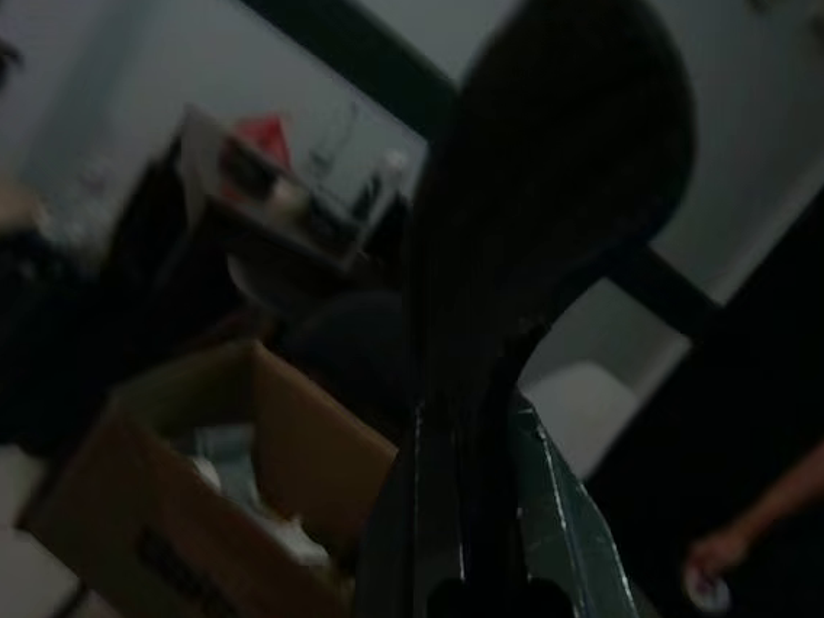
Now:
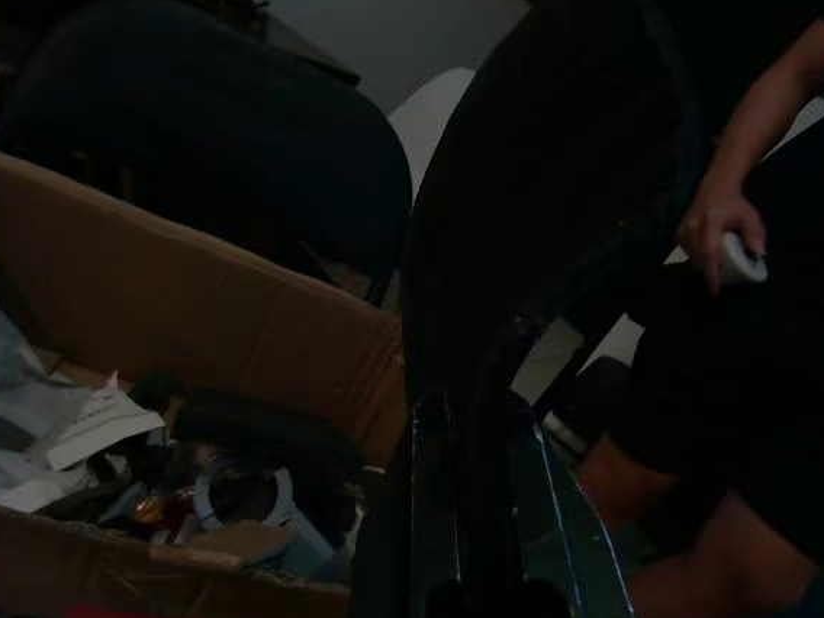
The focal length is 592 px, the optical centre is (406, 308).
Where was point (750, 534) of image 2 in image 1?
out of view
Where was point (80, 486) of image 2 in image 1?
hidden
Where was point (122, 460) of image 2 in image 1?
hidden
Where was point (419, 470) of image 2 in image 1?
on the gripper
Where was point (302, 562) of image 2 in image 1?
out of view
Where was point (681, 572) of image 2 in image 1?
out of view
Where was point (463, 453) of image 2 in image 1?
on the gripper
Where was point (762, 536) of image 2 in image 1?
out of view
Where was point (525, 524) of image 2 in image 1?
on the gripper
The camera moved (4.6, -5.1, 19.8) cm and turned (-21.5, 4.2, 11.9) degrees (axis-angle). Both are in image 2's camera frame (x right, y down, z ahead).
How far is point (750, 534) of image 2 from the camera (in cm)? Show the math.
Same point in image 1: out of view, so can't triangulate
Depth ≈ 71.2 cm
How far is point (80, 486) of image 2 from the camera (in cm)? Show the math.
Same point in image 1: hidden, so can't triangulate
Depth ≈ 41.1 cm
